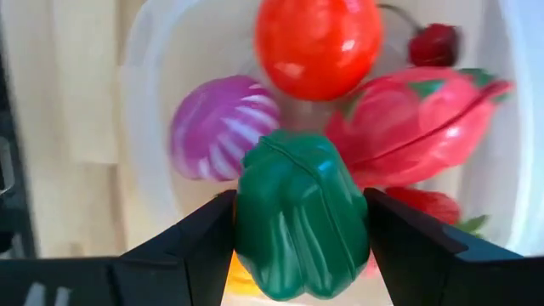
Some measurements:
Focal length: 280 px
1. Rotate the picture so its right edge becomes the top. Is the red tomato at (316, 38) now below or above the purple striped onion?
above
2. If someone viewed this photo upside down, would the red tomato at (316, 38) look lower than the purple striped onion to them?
yes
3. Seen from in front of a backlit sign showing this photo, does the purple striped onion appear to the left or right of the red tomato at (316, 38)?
left
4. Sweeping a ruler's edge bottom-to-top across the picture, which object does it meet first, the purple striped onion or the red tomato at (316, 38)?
the purple striped onion
